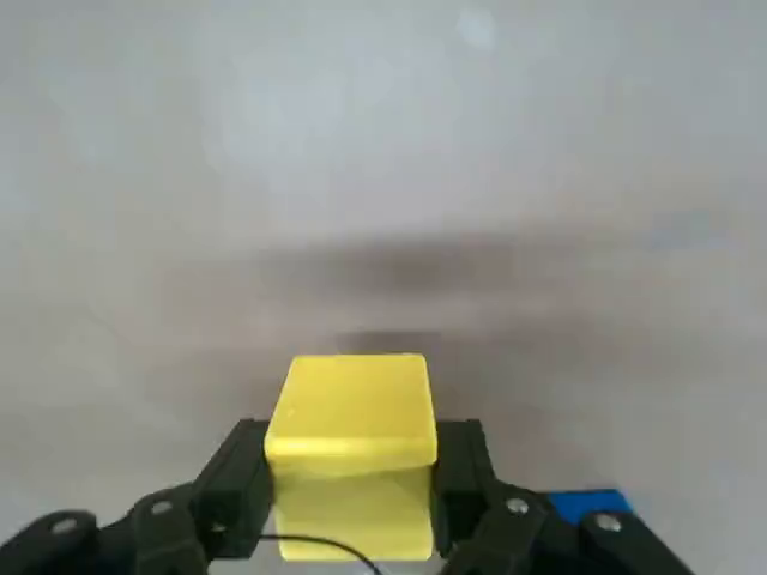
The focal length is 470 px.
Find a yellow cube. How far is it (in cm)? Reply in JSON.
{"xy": [350, 446], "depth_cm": 12.1}
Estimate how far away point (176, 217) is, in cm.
22.9
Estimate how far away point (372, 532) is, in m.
0.13
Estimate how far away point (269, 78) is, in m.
0.21
